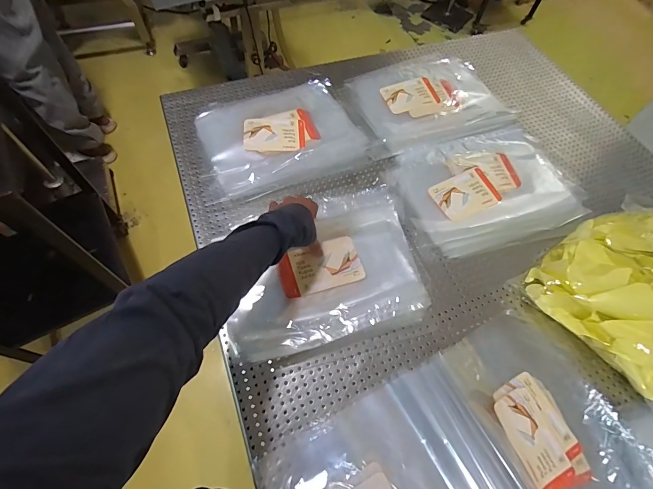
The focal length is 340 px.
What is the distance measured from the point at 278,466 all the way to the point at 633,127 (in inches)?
67.12

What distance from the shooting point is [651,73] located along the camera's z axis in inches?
74.33

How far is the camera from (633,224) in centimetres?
62.2

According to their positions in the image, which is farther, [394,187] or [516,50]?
[516,50]

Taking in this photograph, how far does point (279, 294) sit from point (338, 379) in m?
0.164

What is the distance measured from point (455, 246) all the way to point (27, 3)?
1596 mm

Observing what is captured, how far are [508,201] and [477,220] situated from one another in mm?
84

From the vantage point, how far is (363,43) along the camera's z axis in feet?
8.163

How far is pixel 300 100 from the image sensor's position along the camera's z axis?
807 mm

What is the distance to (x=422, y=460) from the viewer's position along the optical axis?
499 millimetres

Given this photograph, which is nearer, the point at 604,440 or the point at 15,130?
the point at 604,440

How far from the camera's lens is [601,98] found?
2.141 metres

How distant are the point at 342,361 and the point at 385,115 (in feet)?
1.802

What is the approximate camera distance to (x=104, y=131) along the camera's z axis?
1.656 meters

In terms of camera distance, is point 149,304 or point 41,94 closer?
point 149,304

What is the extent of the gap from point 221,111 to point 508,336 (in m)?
0.741

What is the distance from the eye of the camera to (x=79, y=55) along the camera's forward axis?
1.834 metres

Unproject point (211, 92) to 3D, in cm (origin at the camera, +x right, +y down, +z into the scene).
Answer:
(-27.4, -36.2, 81.9)

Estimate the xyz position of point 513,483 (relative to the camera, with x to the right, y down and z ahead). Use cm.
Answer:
(26.5, 33.8, 48.6)

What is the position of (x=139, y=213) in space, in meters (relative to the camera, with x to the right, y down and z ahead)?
(-0.864, -0.143, 1.591)

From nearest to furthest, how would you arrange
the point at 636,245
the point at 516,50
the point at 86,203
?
the point at 636,245 → the point at 516,50 → the point at 86,203

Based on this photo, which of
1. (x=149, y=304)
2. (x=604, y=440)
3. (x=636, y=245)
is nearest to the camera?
(x=149, y=304)

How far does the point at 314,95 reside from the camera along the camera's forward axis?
814 millimetres
